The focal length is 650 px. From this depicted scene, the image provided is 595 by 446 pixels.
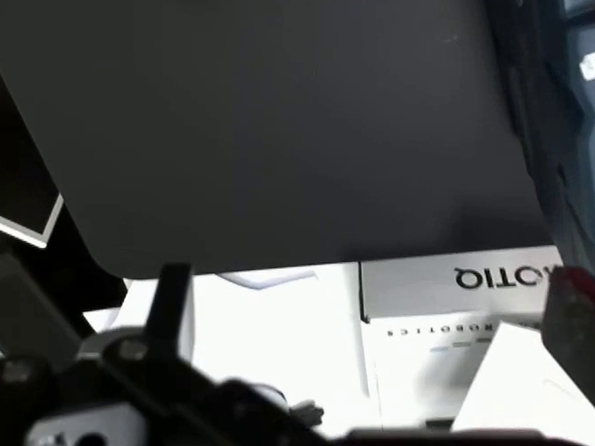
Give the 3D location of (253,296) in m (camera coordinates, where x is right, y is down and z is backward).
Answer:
(-0.060, 0.099, -0.876)

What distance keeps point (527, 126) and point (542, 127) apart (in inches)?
3.49

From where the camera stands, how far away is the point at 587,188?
35.2cm

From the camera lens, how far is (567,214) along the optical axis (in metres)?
0.435

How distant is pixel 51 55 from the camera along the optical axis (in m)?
0.613

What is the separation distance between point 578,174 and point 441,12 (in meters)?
0.282

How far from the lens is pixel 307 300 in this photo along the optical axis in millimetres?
879

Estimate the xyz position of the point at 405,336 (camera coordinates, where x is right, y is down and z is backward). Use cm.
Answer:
(12.2, 12.9, -75.9)

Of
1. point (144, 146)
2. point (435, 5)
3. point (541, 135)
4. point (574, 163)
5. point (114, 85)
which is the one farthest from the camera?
point (144, 146)

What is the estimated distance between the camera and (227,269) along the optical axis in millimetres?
814

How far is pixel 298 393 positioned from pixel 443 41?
62.4 cm

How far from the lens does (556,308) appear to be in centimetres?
15.9

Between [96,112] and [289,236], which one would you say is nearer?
[96,112]

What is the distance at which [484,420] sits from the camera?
27.91 inches

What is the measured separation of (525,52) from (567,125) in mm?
104

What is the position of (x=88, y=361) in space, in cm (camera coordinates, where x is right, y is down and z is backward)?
(-3.8, 2.5, -11.6)

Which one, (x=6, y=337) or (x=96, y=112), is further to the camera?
(x=6, y=337)

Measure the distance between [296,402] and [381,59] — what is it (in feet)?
2.060

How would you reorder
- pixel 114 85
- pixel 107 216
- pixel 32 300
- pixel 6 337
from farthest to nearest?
1. pixel 6 337
2. pixel 32 300
3. pixel 107 216
4. pixel 114 85

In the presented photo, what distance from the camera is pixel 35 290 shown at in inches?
50.77

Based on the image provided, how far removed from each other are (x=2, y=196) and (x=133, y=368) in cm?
114.1

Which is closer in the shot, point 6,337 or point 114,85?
point 114,85

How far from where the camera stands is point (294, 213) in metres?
0.747
